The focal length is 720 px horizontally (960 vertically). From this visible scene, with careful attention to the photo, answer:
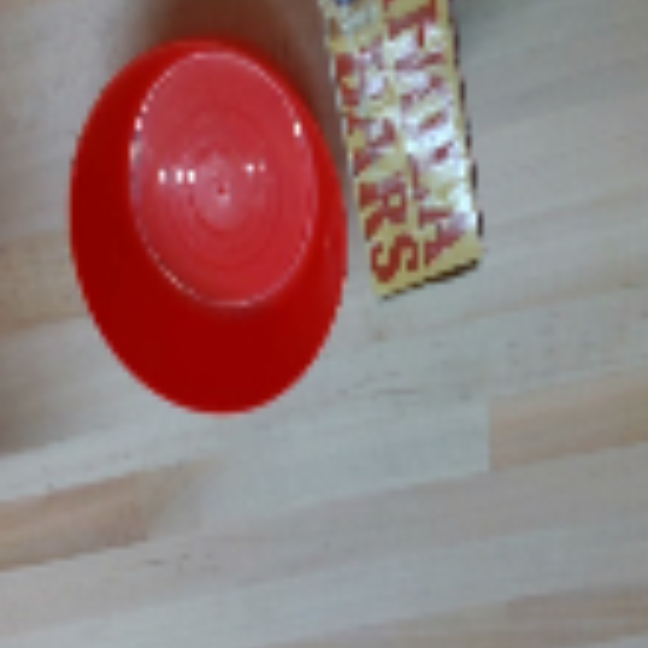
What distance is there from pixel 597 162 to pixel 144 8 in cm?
20.0

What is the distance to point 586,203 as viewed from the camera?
326 mm

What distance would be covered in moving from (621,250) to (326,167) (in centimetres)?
14.1

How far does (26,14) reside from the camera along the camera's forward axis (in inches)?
12.23

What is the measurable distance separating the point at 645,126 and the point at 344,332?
149 mm

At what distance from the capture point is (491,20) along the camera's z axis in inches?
11.81

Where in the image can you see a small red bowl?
[215,226]

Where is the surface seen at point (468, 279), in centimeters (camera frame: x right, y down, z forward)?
(6.8, -1.6, 34.0)

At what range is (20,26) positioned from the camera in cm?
31.2

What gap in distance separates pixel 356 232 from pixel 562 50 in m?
0.105

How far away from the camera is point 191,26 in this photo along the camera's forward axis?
0.308 meters

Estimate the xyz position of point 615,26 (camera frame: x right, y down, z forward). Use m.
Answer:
(0.120, -0.091, 0.299)

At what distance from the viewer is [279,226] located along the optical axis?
0.333 m

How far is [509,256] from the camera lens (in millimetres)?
335

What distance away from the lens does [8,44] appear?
0.315 m

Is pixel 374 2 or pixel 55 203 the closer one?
pixel 374 2

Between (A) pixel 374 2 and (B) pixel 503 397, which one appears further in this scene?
(B) pixel 503 397
